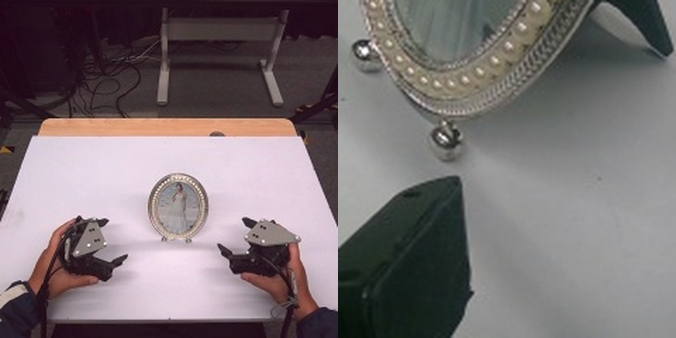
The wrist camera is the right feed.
In terms of distance from the camera, does point 649,318 exceed point 477,144? Answer in JSON. Answer: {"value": false}
Which is nearer to the camera, would you say: point 508,31 or point 405,228? Answer in JSON. Answer: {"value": "point 405,228"}
Is it point 392,263 or point 364,207 that's farther from the camera? Answer in JSON. Answer: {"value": "point 364,207"}
depth of point 477,137
I need it in cm. Answer in JSON. Answer: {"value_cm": 19.2}
Distance of point 405,228 relative to point 477,144 in cm? Answer in JSON. Answer: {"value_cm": 11.1}
Roughly how far is point 508,31 from point 364,207 in the actual scene in cm? Answer in JSON. Answer: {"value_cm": 7.2}
